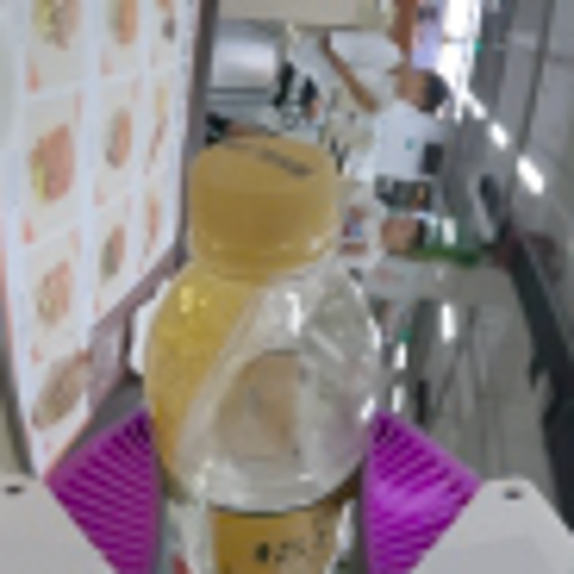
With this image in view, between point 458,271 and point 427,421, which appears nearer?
point 458,271

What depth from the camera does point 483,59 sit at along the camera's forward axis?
6.908 metres

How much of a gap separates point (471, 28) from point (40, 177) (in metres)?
7.749

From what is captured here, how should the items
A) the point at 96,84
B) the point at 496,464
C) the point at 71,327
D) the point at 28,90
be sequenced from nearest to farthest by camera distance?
the point at 28,90, the point at 96,84, the point at 71,327, the point at 496,464

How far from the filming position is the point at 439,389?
8.336 metres

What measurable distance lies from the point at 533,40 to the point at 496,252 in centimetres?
304.7

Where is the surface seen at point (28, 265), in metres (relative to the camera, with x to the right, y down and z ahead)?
(-0.146, -0.008, 0.285)

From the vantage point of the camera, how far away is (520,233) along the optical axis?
6.665m

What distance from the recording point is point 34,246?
288 mm

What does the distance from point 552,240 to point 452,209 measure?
1.773 metres

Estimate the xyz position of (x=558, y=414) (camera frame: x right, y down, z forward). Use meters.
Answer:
(2.405, 1.228, 4.363)

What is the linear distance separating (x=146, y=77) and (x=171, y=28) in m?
0.053

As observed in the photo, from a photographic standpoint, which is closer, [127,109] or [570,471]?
[127,109]

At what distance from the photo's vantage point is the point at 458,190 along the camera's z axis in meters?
7.651

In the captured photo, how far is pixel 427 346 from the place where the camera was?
26.476 feet

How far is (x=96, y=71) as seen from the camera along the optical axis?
30.1 cm

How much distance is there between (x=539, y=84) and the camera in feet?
20.961

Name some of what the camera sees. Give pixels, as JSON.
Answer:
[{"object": "clear plastic bottle", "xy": [258, 396]}]
